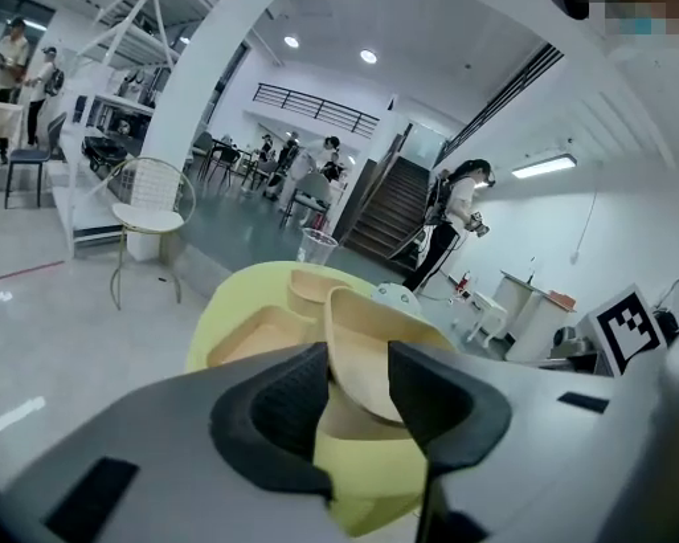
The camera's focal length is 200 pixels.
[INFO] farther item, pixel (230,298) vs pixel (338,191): Pixel (338,191).
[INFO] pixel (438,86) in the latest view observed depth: 4.08 meters.
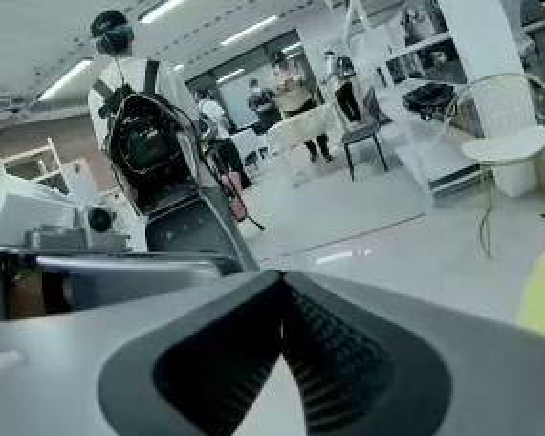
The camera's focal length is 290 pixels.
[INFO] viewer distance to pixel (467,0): 1.01 meters.
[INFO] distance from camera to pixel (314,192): 3.03 meters.
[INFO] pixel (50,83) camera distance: 3.50 meters.
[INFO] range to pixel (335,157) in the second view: 3.79 meters.
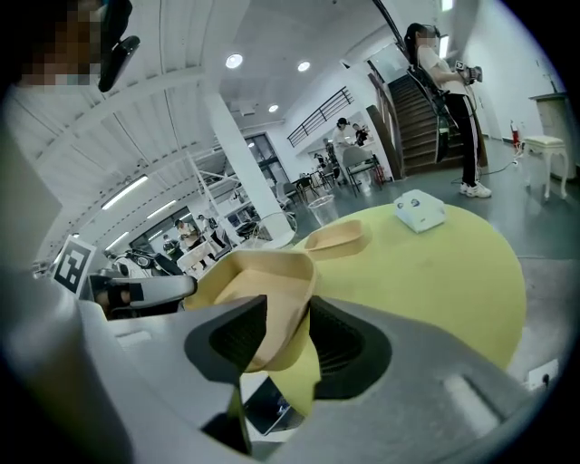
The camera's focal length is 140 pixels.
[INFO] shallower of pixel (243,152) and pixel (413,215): Pixel (413,215).
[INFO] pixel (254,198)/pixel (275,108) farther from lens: Pixel (275,108).
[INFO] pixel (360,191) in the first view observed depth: 2.58 meters.
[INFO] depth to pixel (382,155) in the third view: 1.84 meters.
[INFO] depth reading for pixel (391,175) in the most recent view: 1.87 meters.
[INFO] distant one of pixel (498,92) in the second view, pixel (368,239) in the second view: Pixel (368,239) in the second view.
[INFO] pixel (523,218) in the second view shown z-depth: 1.24 meters.
